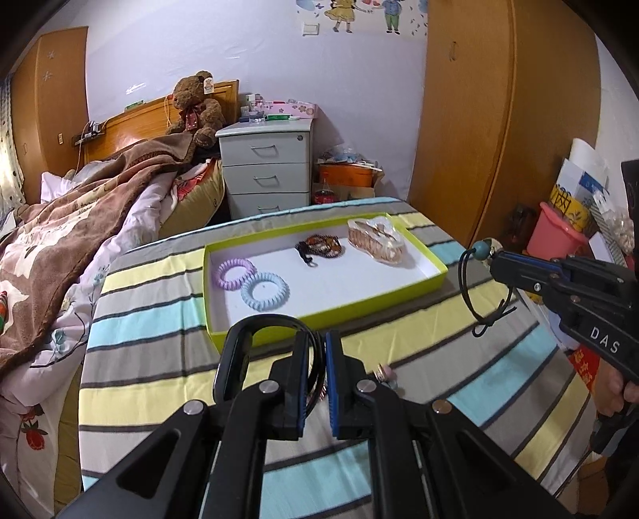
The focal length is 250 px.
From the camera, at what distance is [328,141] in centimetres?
129.5

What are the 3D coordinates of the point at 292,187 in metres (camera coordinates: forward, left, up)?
(1.039, 0.103, 0.387)

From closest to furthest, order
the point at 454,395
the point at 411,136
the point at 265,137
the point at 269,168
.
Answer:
the point at 454,395
the point at 265,137
the point at 269,168
the point at 411,136

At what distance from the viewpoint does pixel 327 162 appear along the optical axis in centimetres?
124.1

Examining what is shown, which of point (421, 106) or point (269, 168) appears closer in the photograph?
point (269, 168)

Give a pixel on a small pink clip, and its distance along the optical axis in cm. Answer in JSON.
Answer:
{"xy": [383, 375], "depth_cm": 19.5}

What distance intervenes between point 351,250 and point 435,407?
29.3 cm

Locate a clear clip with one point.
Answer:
(376,238)

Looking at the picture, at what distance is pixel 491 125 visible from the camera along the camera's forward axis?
520 mm

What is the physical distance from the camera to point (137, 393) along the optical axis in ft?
0.573

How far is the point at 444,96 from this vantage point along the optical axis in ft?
2.539

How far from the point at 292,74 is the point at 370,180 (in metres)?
0.774

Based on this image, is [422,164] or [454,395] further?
[422,164]

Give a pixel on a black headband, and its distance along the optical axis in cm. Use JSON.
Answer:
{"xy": [236, 359], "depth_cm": 11.4}

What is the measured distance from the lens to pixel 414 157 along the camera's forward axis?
132.2 cm

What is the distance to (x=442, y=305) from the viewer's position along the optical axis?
0.897 feet

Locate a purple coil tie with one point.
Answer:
(235,272)

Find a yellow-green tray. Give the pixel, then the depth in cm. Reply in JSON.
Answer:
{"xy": [399, 300], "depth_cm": 27.0}

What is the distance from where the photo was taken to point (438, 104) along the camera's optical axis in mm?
852

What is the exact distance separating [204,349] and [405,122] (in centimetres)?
151.3

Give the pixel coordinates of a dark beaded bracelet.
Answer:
[320, 246]

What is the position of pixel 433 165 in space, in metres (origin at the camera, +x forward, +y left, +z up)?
(1.034, -0.582, 0.543)

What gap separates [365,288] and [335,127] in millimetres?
1291
